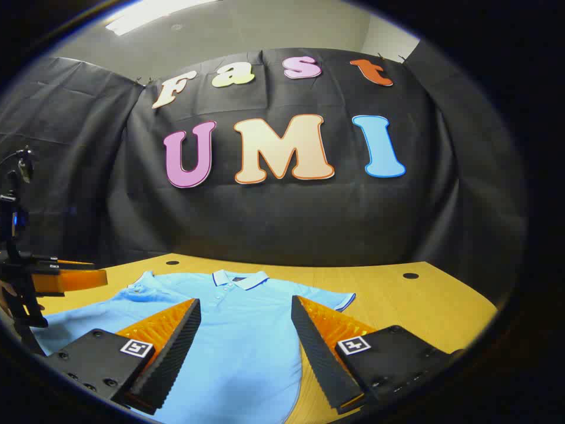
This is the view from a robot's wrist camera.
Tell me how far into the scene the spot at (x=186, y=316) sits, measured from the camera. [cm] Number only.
9.7
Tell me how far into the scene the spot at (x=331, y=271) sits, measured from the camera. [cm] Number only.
61.4
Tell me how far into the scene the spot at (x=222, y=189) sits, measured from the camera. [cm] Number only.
69.2
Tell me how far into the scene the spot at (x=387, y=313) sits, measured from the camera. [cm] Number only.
30.7
